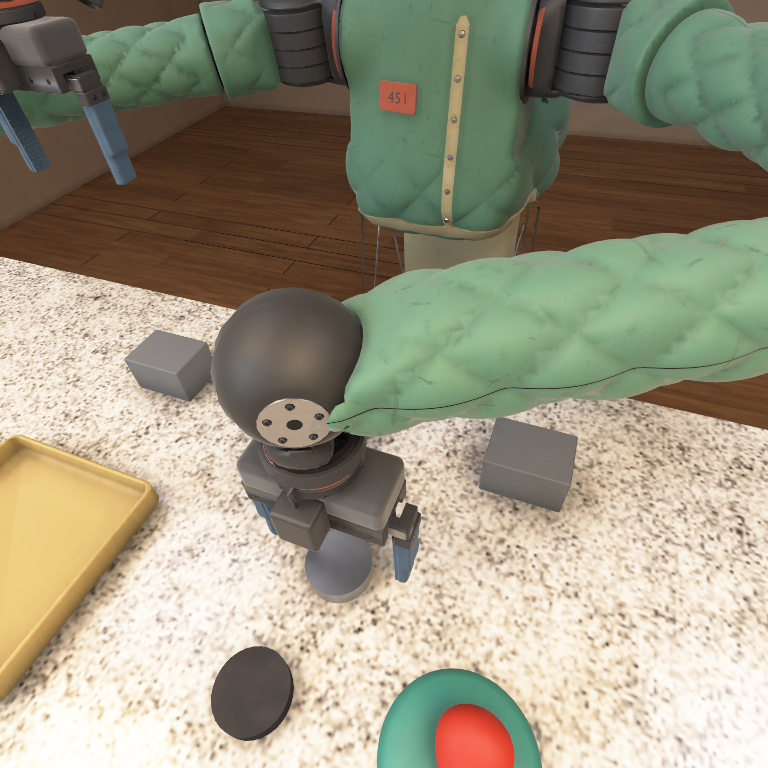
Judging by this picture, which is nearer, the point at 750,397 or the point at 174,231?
the point at 750,397

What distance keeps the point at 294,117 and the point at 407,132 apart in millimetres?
3897

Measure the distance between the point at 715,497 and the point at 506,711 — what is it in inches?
11.60

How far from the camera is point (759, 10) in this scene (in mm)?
2773

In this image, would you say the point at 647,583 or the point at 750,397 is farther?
the point at 750,397

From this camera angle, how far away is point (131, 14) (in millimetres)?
3377

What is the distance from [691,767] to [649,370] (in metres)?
0.296

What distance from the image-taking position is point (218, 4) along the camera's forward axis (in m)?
0.761

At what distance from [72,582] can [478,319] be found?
416 millimetres

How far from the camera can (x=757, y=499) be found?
471 millimetres

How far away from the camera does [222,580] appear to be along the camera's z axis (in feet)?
1.445

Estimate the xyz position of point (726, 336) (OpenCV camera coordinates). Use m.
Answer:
(0.167, -0.023, 0.236)

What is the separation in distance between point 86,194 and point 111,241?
30.37 inches

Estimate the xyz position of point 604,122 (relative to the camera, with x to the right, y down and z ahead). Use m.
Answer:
(1.562, -1.852, 3.427)

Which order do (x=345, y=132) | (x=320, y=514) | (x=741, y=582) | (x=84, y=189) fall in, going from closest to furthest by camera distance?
(x=320, y=514)
(x=741, y=582)
(x=84, y=189)
(x=345, y=132)

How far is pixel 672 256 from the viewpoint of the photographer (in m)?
0.237

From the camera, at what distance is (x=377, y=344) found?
0.238 m

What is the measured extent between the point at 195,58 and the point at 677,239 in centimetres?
80.1

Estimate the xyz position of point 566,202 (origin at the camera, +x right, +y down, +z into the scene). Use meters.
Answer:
(1.070, -1.064, 2.836)

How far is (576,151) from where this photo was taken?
3.340 metres

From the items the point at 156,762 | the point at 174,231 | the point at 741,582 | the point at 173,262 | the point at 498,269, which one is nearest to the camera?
the point at 498,269

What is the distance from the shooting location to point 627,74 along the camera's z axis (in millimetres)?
578
